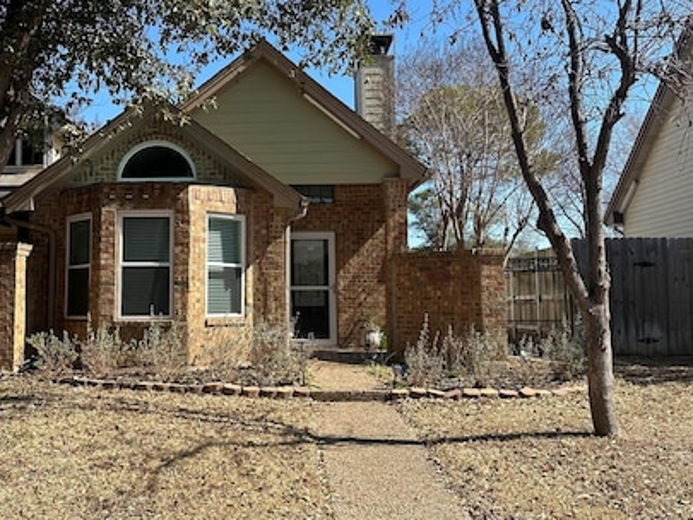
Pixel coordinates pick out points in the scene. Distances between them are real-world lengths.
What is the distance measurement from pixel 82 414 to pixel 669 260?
12499 millimetres

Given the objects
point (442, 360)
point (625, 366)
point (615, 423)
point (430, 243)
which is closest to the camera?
point (615, 423)

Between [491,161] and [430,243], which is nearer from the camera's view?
[491,161]

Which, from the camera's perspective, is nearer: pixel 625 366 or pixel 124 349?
pixel 124 349

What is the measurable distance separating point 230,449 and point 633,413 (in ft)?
16.7

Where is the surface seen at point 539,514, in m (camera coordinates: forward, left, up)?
(5.61, -1.42, -1.88)

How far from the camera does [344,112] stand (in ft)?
46.4

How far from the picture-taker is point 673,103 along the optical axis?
729 inches

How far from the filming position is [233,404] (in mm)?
8981

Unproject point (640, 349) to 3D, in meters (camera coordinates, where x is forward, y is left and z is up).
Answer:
(15.65, -6.01, -1.83)

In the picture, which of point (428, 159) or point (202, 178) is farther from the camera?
point (428, 159)

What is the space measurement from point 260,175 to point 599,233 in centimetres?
637

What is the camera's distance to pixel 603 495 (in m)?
6.06

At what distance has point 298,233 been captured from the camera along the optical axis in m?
14.4

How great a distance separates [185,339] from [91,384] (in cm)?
190

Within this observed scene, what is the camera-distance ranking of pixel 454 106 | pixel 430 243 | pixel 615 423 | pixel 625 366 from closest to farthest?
pixel 615 423 → pixel 625 366 → pixel 454 106 → pixel 430 243

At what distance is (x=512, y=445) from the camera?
24.5ft

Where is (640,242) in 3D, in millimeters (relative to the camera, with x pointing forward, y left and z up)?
(15775, -6092, 393)

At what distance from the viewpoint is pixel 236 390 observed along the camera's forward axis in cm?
963

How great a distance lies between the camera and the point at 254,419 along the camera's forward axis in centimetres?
822

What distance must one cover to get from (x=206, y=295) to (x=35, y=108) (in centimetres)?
486

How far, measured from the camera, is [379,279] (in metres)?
14.4

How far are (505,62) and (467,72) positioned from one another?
41.5ft
